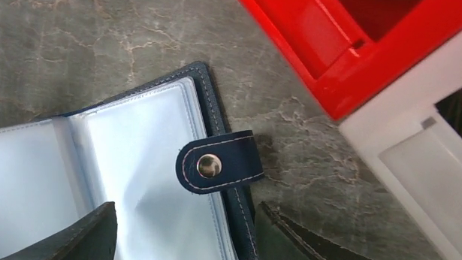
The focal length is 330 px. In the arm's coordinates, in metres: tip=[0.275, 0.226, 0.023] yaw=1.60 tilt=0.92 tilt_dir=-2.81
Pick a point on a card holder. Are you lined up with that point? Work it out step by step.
Card holder: pixel (150, 163)
Spot straight below the gripper: (189, 206)
Gap right in the image: about -0.020 m
Gap up in the image: about 0.021 m
Image right, in the arm's axes = (cos(yaw), sin(yaw)) = (cos(1.60), sin(1.60)) = (-0.029, 1.000)
Image up, in the arm's axes = (-sin(yaw), cos(yaw)) = (-1.000, -0.029)
Move = gap right * image right + gap up * image up = -0.020 * (-0.029, 1.000) + 0.021 * (-1.000, -0.029) = (-0.020, -0.021) m
Goal = tip + move = (0.275, 0.226) + (-0.020, -0.021) = (0.255, 0.205) m
Distance to move = sqrt((-0.020)^2 + (-0.021)^2) = 0.029 m
Lined up (within 0.02 m)? 0.029 >= 0.02, so no
